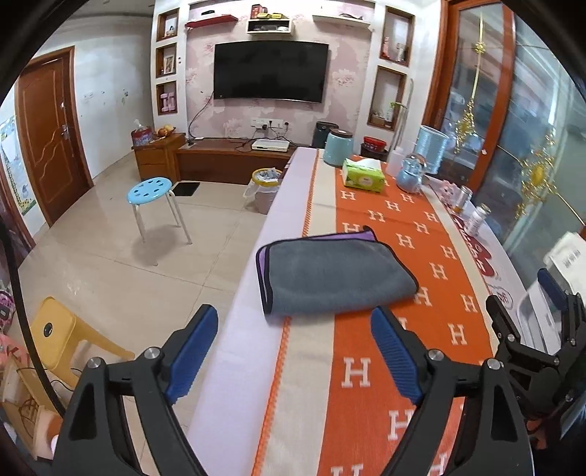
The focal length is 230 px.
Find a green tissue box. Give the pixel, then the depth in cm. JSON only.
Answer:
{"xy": [363, 178], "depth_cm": 68.3}

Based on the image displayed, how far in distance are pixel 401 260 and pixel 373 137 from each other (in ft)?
6.263

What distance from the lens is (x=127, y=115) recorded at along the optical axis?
2337mm

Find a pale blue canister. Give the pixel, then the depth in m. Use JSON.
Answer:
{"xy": [339, 148], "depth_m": 0.777}

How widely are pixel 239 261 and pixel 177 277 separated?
424 millimetres

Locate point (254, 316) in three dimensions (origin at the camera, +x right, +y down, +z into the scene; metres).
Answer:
(-0.059, 0.110, 0.350)

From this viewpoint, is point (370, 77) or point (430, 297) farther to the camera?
point (370, 77)

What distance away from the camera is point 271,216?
0.551 m

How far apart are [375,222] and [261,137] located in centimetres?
200.6

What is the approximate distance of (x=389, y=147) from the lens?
1.915m

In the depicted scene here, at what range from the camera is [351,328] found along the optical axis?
1.138 feet

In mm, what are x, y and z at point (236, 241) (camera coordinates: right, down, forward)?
(-394, -49, 1596)

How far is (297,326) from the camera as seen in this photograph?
0.343 m

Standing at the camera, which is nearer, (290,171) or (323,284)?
(323,284)

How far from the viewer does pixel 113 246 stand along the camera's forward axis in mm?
1412

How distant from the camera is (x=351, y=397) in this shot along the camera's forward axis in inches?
10.27

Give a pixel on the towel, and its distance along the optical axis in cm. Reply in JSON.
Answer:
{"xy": [335, 276], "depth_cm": 41.0}

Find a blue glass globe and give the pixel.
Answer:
(412, 176)

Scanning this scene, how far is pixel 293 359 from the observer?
30.1 cm

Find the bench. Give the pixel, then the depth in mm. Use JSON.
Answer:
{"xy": [253, 366], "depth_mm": 287}

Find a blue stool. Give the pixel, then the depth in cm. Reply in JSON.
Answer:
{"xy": [150, 190], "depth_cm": 113.6}

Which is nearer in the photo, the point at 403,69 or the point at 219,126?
the point at 403,69

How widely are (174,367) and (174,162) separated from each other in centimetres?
245.1
